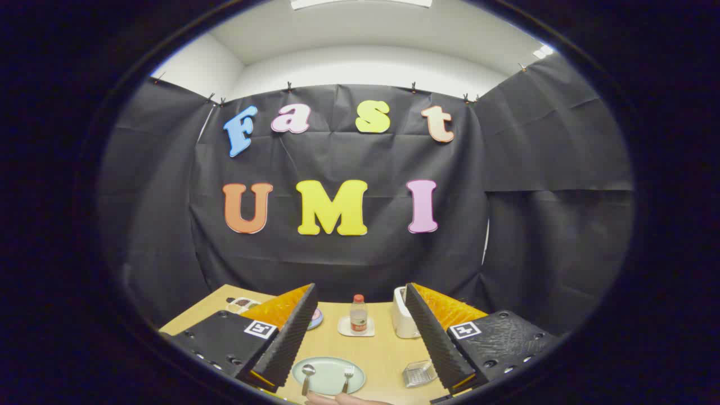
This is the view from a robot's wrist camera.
point column 304, row 244 camera distance: 82.5 cm
distance point column 466, row 243 to point column 380, row 245: 47.9 cm
point column 416, row 265 distance to camera: 86.7 cm
point column 322, row 257 camera depth: 82.9 cm
point column 380, row 245 z-depth: 85.5 cm
depth at point column 466, row 243: 86.5 cm
point column 319, row 207 depth from viewpoint: 84.5 cm
spatial distance point column 322, row 257 to point column 365, row 341: 49.8 cm
